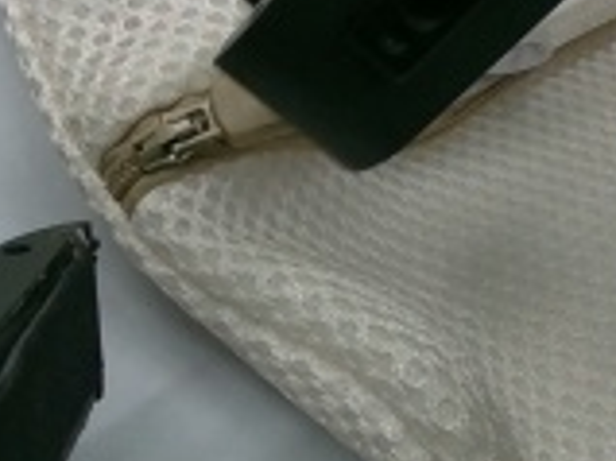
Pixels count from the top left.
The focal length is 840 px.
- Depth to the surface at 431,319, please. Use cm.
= 12.8
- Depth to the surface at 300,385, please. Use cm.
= 10.5
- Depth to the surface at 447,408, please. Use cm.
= 11.1
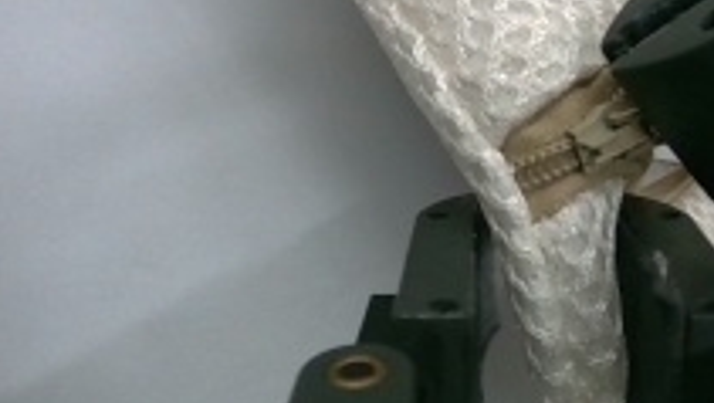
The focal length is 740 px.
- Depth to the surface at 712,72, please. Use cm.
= 5.8
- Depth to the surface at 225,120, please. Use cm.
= 13.7
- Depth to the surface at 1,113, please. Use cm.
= 12.9
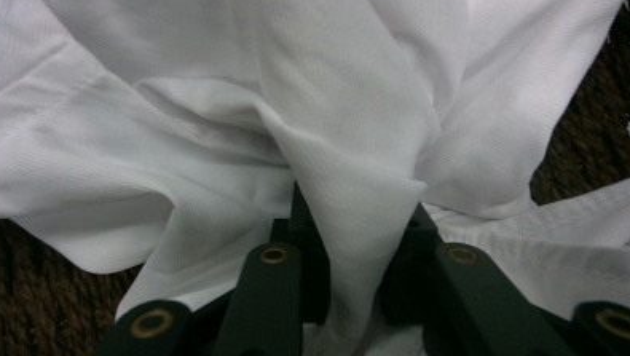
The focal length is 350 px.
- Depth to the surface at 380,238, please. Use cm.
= 7.7
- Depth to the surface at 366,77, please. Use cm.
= 8.2
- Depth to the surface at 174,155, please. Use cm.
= 11.5
